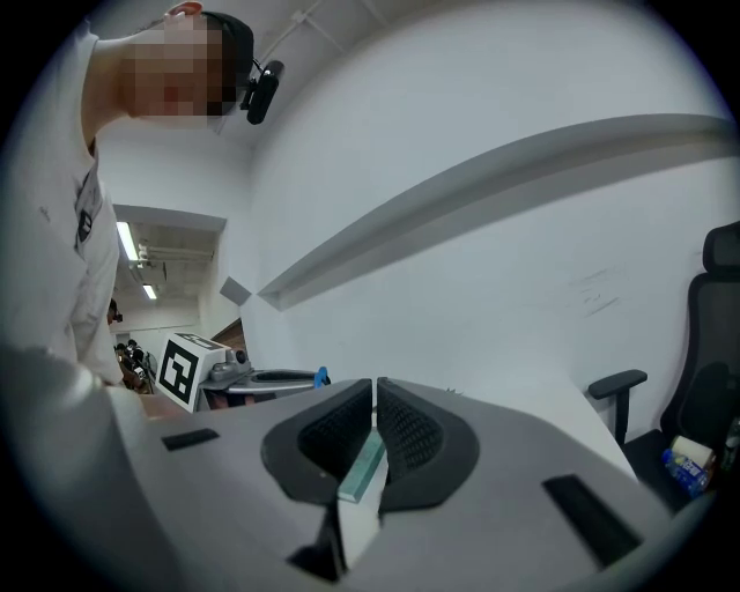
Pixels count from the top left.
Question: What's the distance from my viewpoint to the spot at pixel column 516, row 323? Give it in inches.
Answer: 17.5 in.

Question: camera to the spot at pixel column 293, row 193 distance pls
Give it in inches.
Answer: 30.9 in.

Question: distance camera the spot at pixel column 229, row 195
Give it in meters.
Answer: 1.029 m.

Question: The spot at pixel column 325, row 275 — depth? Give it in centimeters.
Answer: 86.0 cm.

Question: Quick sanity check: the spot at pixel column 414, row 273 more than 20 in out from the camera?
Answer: Yes.

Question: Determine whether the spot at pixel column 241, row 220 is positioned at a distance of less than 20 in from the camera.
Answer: No.

